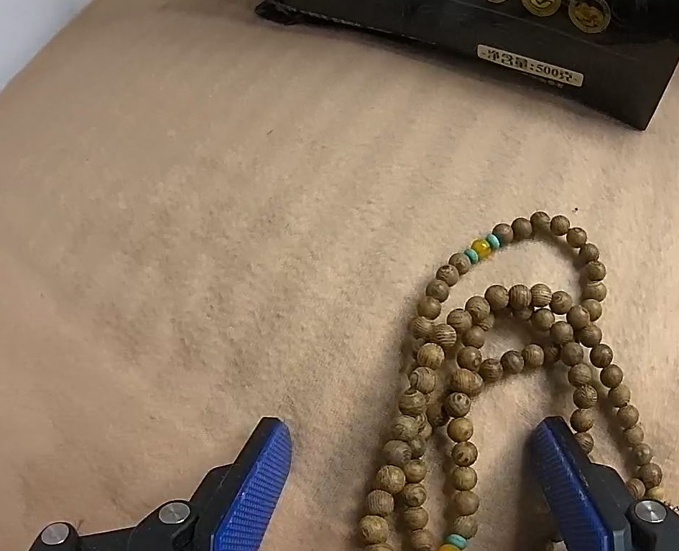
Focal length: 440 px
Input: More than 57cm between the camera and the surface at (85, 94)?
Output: no
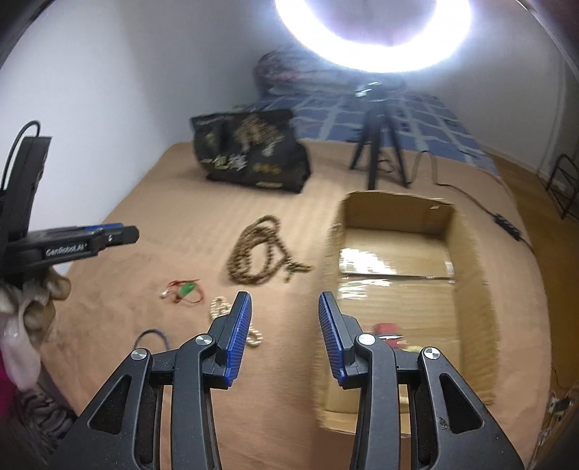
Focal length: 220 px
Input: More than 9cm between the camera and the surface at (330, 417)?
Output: yes
